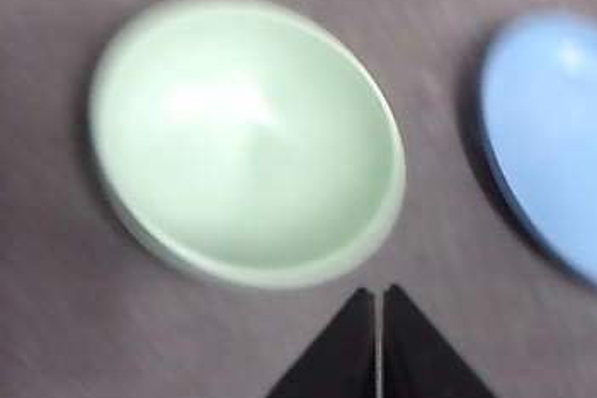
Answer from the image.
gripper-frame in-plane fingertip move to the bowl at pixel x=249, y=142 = Left 6.5 cm and down 6.8 cm.
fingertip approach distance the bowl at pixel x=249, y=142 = 24.3 cm.
